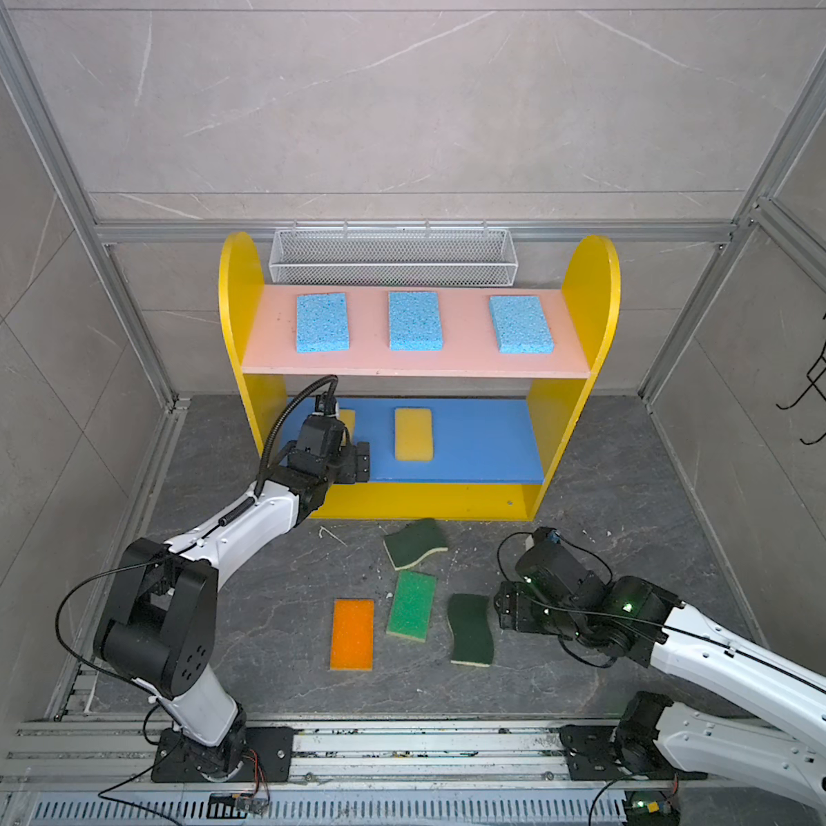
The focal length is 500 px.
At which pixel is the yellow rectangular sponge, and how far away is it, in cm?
(414, 430), 94.9 cm
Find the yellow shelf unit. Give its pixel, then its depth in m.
(463, 407), 0.990 m
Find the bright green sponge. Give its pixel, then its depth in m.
(409, 614), 0.871 m
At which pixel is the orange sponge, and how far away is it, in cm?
(352, 623), 86.2 cm
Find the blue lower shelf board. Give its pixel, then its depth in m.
(474, 440), 0.947 m
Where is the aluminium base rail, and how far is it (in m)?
(459, 775), 0.742 m
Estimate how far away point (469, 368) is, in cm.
69.9
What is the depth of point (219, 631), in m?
0.869
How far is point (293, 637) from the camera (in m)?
0.867
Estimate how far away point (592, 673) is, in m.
0.828
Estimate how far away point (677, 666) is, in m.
0.510
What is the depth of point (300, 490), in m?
0.639
